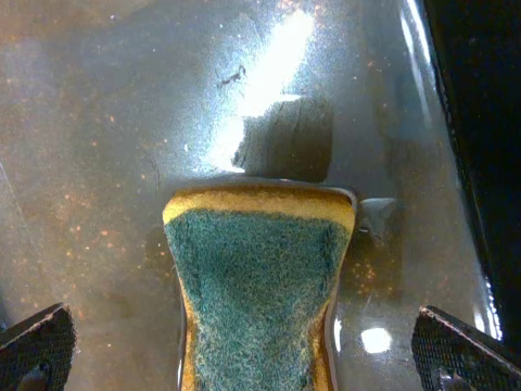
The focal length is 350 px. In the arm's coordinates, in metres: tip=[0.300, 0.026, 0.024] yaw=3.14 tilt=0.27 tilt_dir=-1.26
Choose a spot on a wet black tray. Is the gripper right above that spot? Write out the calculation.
Wet black tray: at (61, 129)
Where the gripper would land: (244, 303)
Gap right in the image ≈ -0.067 m
Gap up in the image ≈ 0.052 m
Image right, in the arm's axes = (cos(yaw), sin(yaw)) = (cos(3.14), sin(3.14)) = (-1.000, 0.002)
Image up, in the arm's axes = (-sin(yaw), cos(yaw)) = (-0.002, -1.000)
Move = gap right · image right + gap up · image up = -0.067 · (-1.000, 0.002) + 0.052 · (-0.002, -1.000) = (0.067, -0.052) m
Goal = tip + move = (0.300, 0.026) + (0.067, -0.052) = (0.367, -0.026) m
Distance to move = √(0.067² + (-0.052)²) = 0.085 m
Lined up (within 0.02 m)? 0.085 ≥ 0.02, so no
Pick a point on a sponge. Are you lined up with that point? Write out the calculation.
Sponge: at (262, 270)
Where the gripper would land: (244, 303)
Gap right in the image ≈ 0.005 m
Gap up in the image ≈ 0.010 m
Image right, in the arm's axes = (cos(yaw), sin(yaw)) = (cos(3.14), sin(3.14)) = (-1.000, 0.002)
Image up, in the arm's axes = (-sin(yaw), cos(yaw)) = (-0.002, -1.000)
Move = gap right · image right + gap up · image up = 0.005 · (-1.000, 0.002) + 0.010 · (-0.002, -1.000) = (-0.005, -0.010) m
Goal = tip + move = (0.300, 0.026) + (-0.005, -0.010) = (0.295, 0.016) m
Distance to move = √((-0.005)² + (-0.010)²) = 0.011 m
Lined up (within 0.02 m)? 0.011 < 0.02, so yes
